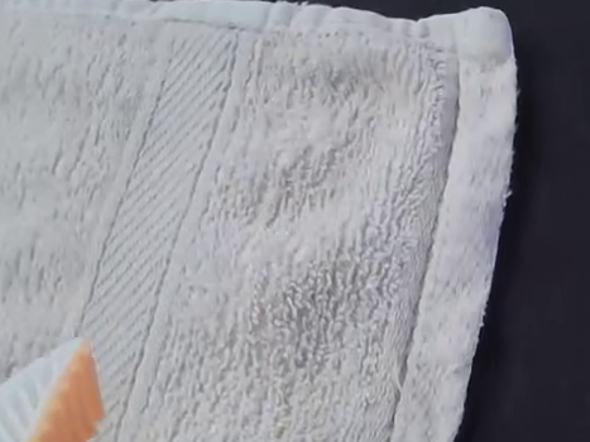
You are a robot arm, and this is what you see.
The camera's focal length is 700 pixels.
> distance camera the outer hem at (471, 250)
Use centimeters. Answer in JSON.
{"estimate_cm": 14.8}
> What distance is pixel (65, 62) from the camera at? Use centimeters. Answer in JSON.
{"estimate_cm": 19.2}
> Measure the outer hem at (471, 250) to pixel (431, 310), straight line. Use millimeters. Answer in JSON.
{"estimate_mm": 16}
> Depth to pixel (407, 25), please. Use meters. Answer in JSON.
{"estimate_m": 0.172}
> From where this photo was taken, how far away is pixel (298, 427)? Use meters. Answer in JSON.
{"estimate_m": 0.143}
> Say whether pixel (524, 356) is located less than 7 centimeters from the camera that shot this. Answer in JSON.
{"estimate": false}
